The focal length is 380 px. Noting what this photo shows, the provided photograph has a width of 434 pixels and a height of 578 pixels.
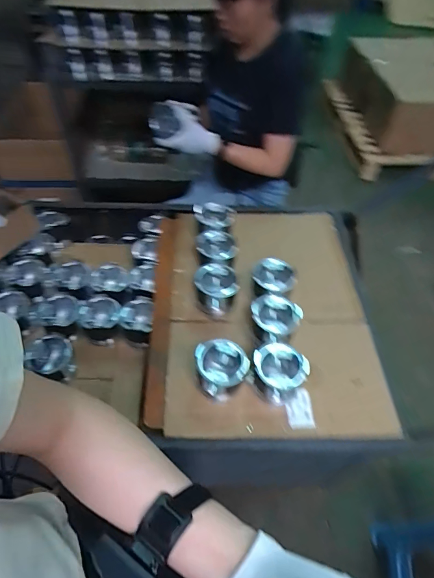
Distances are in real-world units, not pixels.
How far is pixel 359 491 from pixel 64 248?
126.9 centimetres

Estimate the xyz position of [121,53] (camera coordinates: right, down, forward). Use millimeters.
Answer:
(-346, -849, 1359)

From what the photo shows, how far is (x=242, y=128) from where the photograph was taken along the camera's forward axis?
4.172 feet

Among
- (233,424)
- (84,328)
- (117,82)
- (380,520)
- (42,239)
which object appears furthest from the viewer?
(117,82)

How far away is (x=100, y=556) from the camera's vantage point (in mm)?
328

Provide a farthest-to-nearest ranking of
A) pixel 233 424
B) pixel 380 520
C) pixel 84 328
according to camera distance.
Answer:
pixel 380 520, pixel 84 328, pixel 233 424

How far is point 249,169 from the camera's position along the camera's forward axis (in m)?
1.226

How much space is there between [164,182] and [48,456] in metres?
1.601

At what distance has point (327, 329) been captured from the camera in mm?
886

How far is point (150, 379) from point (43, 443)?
52.6 centimetres

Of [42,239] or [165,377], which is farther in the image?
[42,239]

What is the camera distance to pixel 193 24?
1.255m

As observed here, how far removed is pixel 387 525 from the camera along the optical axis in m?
1.200

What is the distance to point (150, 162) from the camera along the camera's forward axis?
1888mm

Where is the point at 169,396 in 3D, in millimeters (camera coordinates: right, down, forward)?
(-101, 231, 809)

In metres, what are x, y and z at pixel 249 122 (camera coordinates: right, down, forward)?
(0.111, -0.565, 1.277)

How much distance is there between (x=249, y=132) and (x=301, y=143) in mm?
187

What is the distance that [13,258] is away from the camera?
104.0 centimetres

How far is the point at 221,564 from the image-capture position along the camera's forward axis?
1.011 feet

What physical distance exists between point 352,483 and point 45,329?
1119mm

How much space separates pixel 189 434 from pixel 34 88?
5.950 feet

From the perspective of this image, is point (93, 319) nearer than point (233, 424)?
No

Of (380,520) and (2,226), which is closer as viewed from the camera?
(2,226)
